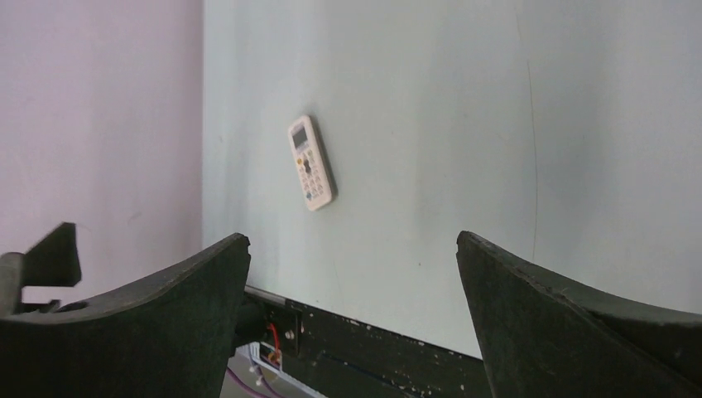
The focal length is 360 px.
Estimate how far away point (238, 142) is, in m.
0.666
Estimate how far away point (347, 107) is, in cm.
47.2
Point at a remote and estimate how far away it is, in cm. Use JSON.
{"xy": [308, 157], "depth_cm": 49.8}
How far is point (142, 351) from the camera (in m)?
0.074
